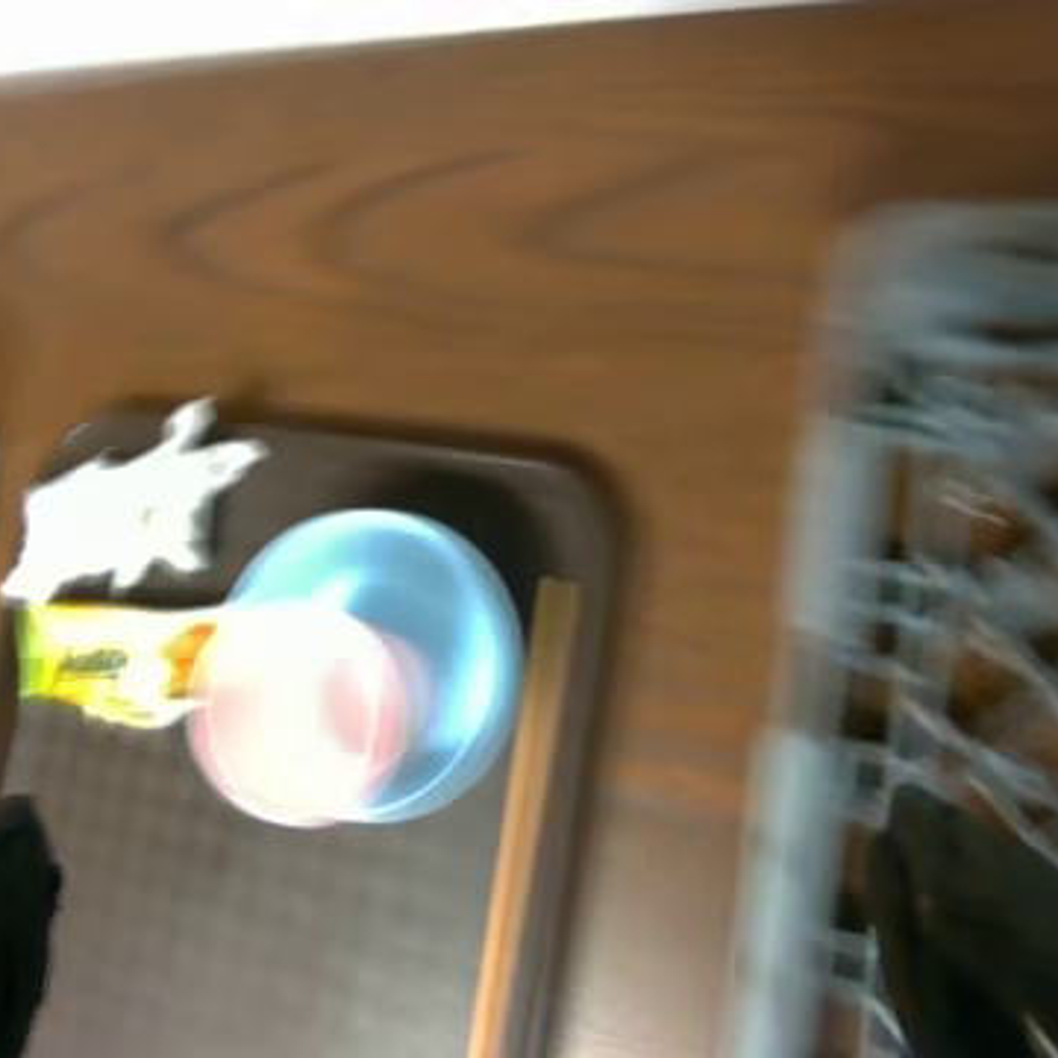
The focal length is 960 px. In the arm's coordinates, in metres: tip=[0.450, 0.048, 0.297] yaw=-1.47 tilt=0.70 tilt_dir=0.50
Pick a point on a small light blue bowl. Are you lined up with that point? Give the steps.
Small light blue bowl: pixel (377, 562)
Where the gripper would land if lowered straight down: (686, 766)
Offset right in the picture ~ -0.118 m
Offset up in the picture ~ 0.080 m
Picture right, in the arm's axes = (cos(yaw), sin(yaw)) = (cos(-1.47), sin(-1.47)) = (0.101, -0.995)
Picture up, in the arm's axes = (-sin(yaw), cos(yaw)) = (0.995, 0.101)
Move = offset right * picture right + offset up * picture up = -0.118 * (0.101, -0.995) + 0.080 * (0.995, 0.101) = (0.068, 0.125) m
Goal = tip + move = (0.450, 0.048) + (0.068, 0.125) = (0.518, 0.173) m
Length of the move = sqrt(0.068**2 + 0.125**2) = 0.142 m
Lined up (within 0.02 m)? 0.142 >= 0.02, so no
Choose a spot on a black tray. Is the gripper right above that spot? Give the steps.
Black tray: pixel (260, 938)
Where the gripper would land if lowered straight down: (686, 766)
Offset right in the picture ~ -0.186 m
Offset up in the picture ~ -0.078 m
Picture right, in the arm's axes = (cos(yaw), sin(yaw)) = (cos(-1.47), sin(-1.47)) = (0.101, -0.995)
Picture up, in the arm's axes = (-sin(yaw), cos(yaw)) = (0.995, 0.101)
Move = offset right * picture right + offset up * picture up = -0.186 * (0.101, -0.995) + (-0.078) * (0.995, 0.101) = (-0.096, 0.177) m
Goal = tip + move = (0.450, 0.048) + (-0.096, 0.177) = (0.354, 0.225) m
Length of the move = sqrt((-0.096)**2 + 0.177**2) = 0.201 m
Lined up (within 0.02 m)? 0.201 >= 0.02, so no
